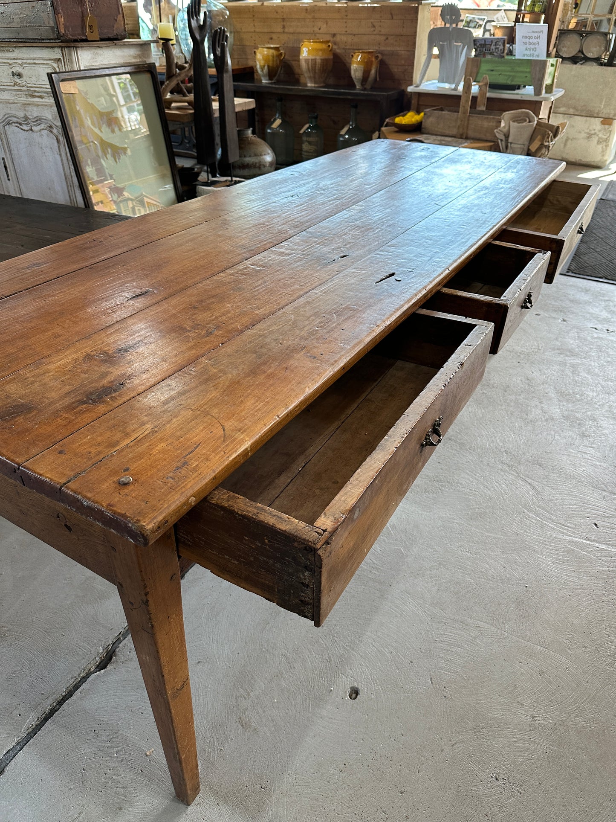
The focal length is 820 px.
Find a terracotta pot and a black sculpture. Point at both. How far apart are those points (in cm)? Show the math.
Terracotta pot: pixel (253, 156), depth ≈ 446.3 cm
Black sculpture: pixel (225, 100), depth ≈ 399.9 cm
Difference in the image plane ≈ 16.7 cm
Depth difference = 446.3 - 399.9 = 46.4 cm
Total distance = sqrt(difference in the image plane^2 + depth difference^2) = sqrt(16.7^2 + 46.4^2) = 49.3 cm
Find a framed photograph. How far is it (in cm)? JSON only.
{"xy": [118, 137], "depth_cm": 363.6}
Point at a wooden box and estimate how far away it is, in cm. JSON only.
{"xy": [518, 72], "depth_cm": 465.8}
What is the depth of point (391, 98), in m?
5.14
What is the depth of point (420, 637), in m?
2.37
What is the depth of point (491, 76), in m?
4.75
